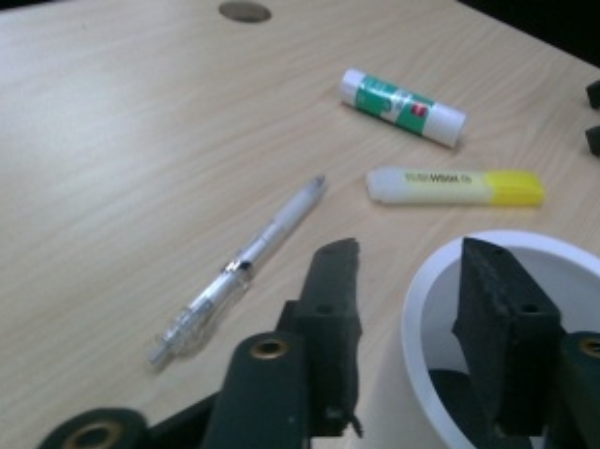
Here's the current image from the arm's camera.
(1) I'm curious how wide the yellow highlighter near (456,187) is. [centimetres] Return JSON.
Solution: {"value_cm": 2.2}
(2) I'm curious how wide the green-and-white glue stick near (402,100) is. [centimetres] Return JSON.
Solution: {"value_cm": 2.6}
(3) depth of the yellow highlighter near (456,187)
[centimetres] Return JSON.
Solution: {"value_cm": 28.8}
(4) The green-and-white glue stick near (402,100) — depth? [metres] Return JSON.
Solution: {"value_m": 0.323}
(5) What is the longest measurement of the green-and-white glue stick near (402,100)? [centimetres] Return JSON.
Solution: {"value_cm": 9.6}
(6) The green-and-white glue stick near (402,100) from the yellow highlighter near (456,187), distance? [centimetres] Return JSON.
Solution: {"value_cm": 8.2}
